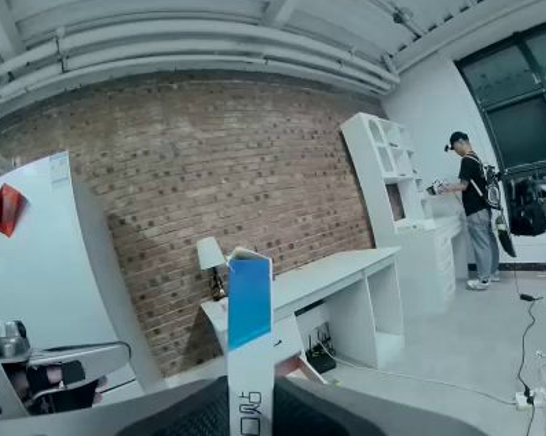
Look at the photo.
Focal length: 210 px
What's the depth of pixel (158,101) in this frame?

Roughly 1501 millimeters.

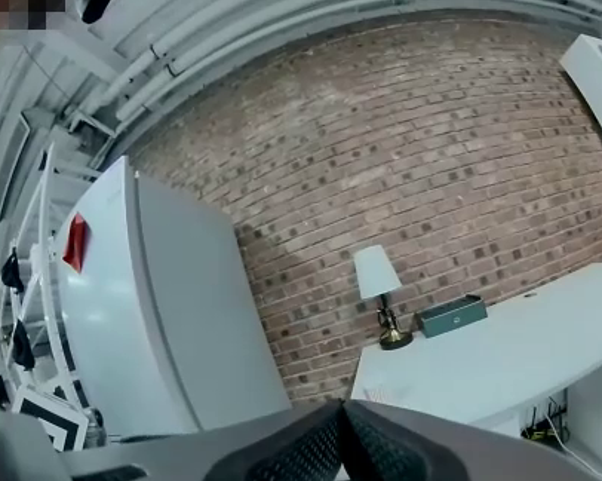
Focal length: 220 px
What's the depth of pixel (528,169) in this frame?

Roughly 807 millimeters.

